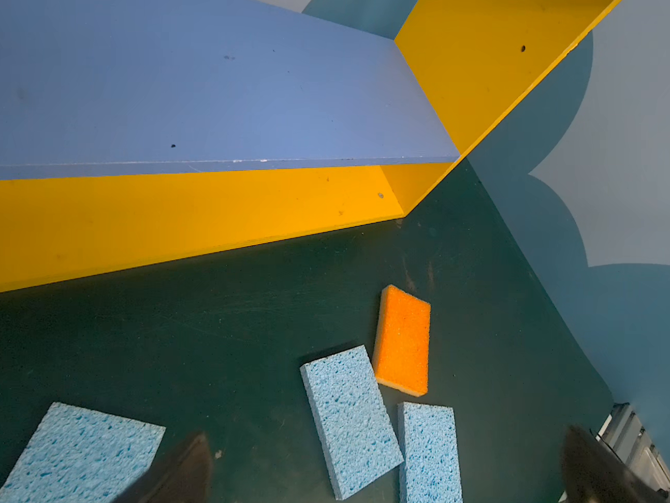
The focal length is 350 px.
Prompt: Would a person facing the camera see the orange sponge @ (397, 356) to the right of the light blue sponge @ (90, 451)?
Response: no

Prompt: Which of the orange sponge @ (397, 356) or the light blue sponge @ (90, 451) would a ball rolled straight from the camera at constant speed take longer to hit, if aimed at each in turn?
Response: the orange sponge

Prompt: Would moving the light blue sponge @ (90, 451) a bit to the right, as the camera sees it, bring it sideways closer to the orange sponge @ (397, 356)?
Response: yes

Prompt: In a depth map coloured red for near and blue for far, would the light blue sponge @ (90, 451) be redder than the orange sponge @ (397, 356)?
Response: yes

Prompt: To centre the blue board @ (76, 64) in the photo, should the camera be panned right or left?
Response: left

Prompt: With y measured upward from the image's bottom edge, is the y of the orange sponge @ (397, 356) less than the y of the light blue sponge @ (90, 451)?
Response: no

